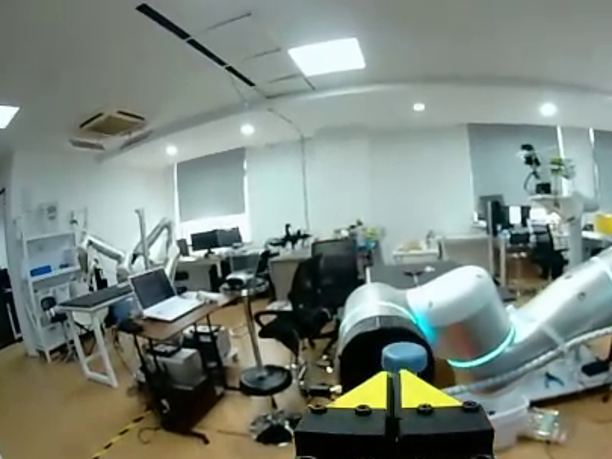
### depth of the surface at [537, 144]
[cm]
409.1

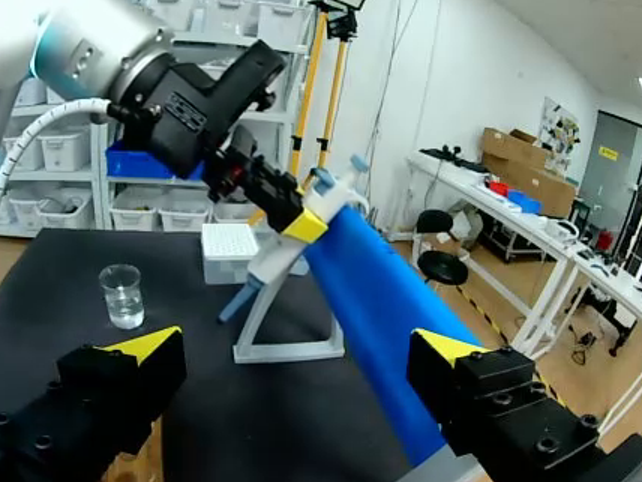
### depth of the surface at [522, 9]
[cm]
214.6

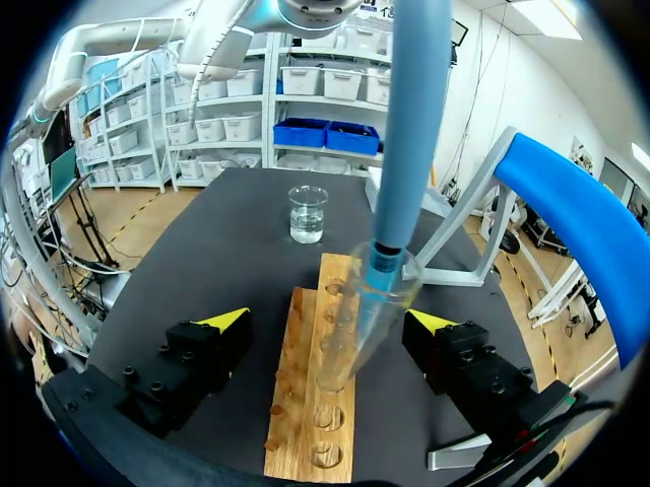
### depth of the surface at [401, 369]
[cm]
20.9

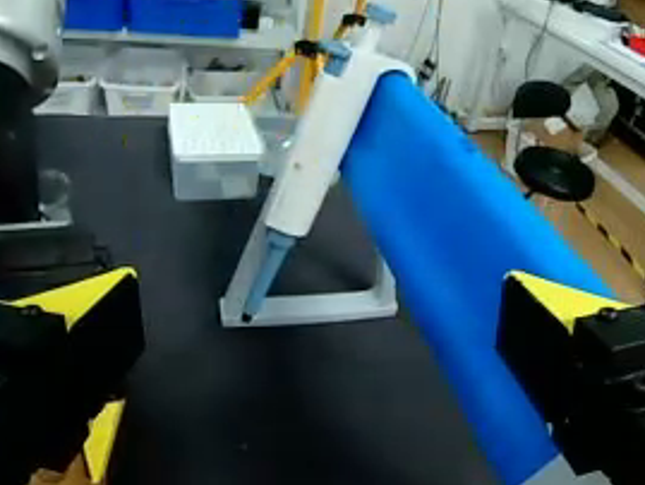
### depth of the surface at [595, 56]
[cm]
166.7

